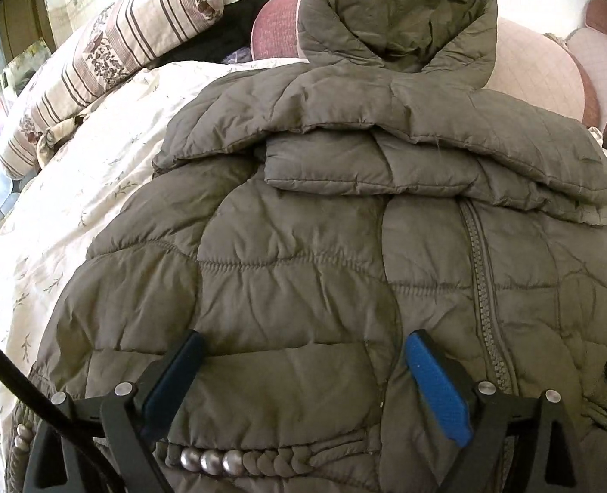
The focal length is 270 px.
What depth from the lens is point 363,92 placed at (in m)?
0.140

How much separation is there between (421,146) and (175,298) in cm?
15.9

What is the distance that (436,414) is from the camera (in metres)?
0.067

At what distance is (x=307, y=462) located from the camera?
71 mm

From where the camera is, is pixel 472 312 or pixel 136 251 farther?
pixel 136 251

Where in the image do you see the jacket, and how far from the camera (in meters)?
(308, 272), 0.119 meters

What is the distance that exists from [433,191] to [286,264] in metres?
0.094

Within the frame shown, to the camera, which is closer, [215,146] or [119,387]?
[119,387]

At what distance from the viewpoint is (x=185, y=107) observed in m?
0.210

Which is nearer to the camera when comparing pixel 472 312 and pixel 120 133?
pixel 472 312

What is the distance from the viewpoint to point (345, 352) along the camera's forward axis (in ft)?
0.314

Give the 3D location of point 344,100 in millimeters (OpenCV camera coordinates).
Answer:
(25, -91, 145)

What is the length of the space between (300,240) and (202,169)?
9.5 cm

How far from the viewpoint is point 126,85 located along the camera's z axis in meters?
0.400

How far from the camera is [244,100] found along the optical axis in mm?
172

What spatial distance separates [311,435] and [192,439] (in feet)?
0.154

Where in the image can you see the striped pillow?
(135, 31)

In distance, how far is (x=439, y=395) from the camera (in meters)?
0.069

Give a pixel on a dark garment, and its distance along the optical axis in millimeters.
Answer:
[230, 35], 428 millimeters

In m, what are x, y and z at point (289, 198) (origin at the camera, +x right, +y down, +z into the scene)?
(-0.007, -0.027, 0.145)
